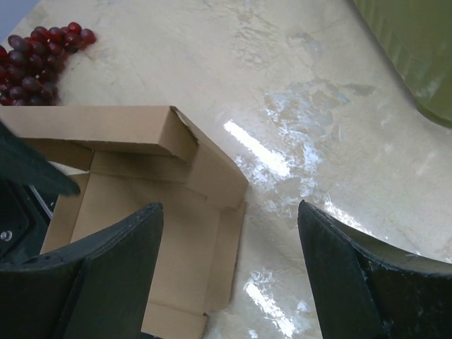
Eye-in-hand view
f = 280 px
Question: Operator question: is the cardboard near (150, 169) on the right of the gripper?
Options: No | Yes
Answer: No

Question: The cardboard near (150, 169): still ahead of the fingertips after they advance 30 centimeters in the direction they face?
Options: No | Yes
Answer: No

